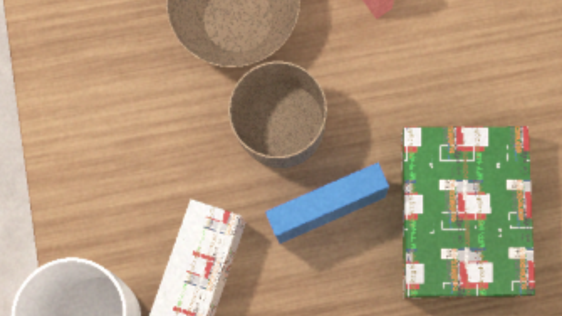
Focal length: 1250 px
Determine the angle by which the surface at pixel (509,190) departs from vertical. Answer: 90 degrees.
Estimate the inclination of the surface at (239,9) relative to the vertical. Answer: 90 degrees.
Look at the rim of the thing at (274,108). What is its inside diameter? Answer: 9 centimetres.
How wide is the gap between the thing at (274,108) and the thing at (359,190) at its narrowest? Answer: 4 centimetres.
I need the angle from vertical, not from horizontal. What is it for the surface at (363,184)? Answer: 89 degrees.
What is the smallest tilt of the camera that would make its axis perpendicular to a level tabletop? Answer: 9 degrees.
